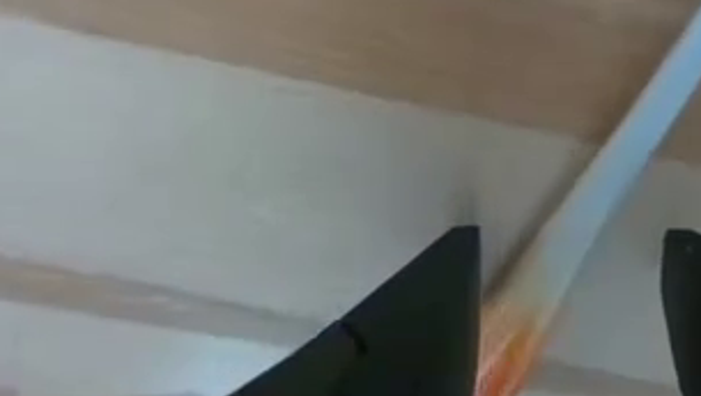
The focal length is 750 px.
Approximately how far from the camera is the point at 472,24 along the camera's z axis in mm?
112

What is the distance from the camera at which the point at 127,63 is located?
0.412ft

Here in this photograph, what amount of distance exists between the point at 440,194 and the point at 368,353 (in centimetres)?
5.7

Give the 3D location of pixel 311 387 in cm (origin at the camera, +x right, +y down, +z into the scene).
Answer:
(-0.3, 1.6, 6.5)

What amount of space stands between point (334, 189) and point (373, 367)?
0.201 ft

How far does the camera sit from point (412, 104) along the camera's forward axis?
0.391 feet

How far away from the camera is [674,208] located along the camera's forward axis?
0.407ft

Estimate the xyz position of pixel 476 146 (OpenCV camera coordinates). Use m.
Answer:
(0.021, -0.008, 0.120)

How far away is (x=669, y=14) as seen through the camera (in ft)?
0.342

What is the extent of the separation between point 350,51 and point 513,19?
0.085ft

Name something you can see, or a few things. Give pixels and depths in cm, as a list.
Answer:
- handle [651,116]: 10.7 cm

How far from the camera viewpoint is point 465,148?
0.395ft

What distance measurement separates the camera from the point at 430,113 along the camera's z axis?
11.9cm

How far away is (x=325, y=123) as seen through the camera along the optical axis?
123 mm
